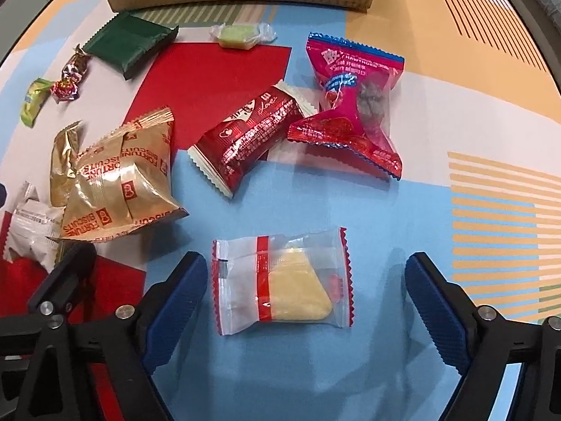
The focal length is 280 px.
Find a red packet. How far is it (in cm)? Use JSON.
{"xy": [253, 140], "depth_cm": 12.5}
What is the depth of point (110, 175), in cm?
8.9
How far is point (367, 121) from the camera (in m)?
0.126
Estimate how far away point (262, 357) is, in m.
0.103
